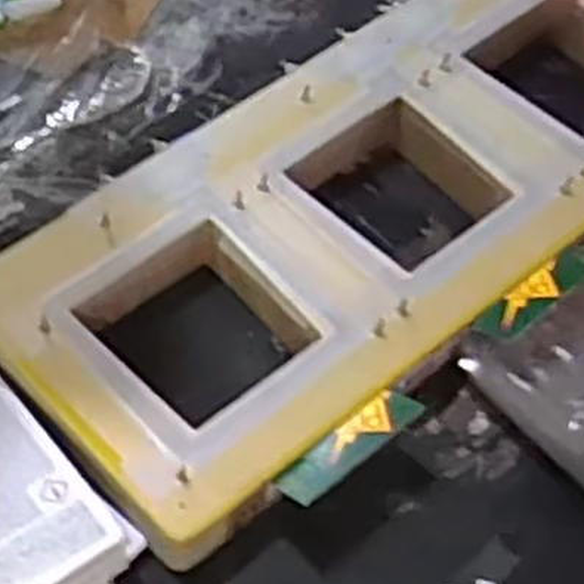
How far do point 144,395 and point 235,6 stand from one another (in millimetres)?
301

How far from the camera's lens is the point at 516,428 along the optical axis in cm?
51.1

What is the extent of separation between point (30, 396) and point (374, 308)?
6.46 inches

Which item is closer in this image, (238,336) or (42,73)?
(238,336)

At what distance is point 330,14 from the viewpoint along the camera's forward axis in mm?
669

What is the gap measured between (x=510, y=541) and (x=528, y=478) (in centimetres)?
3.5

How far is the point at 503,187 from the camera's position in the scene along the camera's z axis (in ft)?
1.822

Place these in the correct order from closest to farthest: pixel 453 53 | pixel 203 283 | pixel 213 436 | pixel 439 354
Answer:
1. pixel 213 436
2. pixel 439 354
3. pixel 203 283
4. pixel 453 53

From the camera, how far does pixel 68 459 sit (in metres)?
0.437

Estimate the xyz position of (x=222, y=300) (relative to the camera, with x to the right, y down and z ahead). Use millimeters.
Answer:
(-36, 5, 536)

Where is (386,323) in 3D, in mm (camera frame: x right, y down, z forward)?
(43, 15, 494)

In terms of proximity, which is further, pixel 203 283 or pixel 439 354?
pixel 203 283

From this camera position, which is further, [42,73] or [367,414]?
[42,73]

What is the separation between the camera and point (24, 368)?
1.498ft

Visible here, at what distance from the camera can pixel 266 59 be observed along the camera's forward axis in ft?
2.080

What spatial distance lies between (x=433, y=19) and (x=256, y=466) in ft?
0.978

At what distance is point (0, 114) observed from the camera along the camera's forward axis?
587 millimetres

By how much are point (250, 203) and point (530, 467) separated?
183 mm

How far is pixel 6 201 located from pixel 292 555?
0.244m

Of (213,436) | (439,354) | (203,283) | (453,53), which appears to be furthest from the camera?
(453,53)

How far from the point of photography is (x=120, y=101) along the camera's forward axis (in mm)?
604

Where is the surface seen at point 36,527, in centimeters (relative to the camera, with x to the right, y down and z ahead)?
(-10.3, 9.5, 41.2)

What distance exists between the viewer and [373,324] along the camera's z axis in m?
0.493
